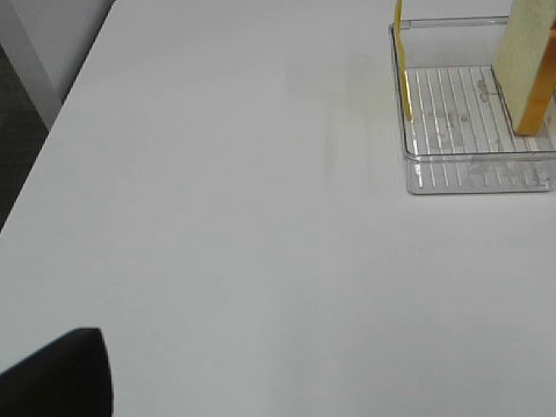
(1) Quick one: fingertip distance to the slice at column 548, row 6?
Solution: 16.3in
